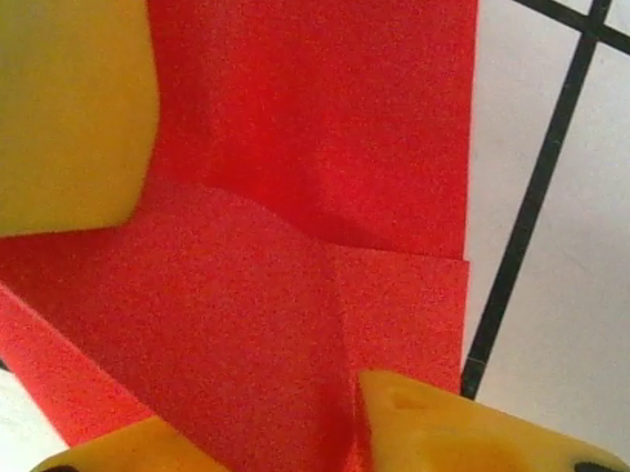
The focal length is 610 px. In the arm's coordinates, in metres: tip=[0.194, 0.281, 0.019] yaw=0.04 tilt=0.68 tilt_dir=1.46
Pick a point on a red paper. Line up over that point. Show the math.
Red paper: at (285, 260)
Where the gripper would land: (317, 398)
Gap right in the picture ≈ -0.005 m
Gap up in the picture ≈ 0.021 m
Picture right, in the arm's axes = (cos(yaw), sin(yaw)) = (cos(0.04), sin(0.04)) = (0.999, 0.040)
Picture up, in the arm's axes = (-sin(yaw), cos(yaw)) = (-0.040, 0.999)
Move = gap right × picture right + gap up × picture up = -0.005 × (0.999, 0.040) + 0.021 × (-0.040, 0.999) = (-0.006, 0.021) m
New position = tip + move = (0.194, 0.281) + (-0.006, 0.021) = (0.188, 0.302) m
Length of the move = √((-0.006)² + 0.021²) = 0.022 m
Lined up already (within 0.02 m)? 0.022 ≥ 0.02, so no
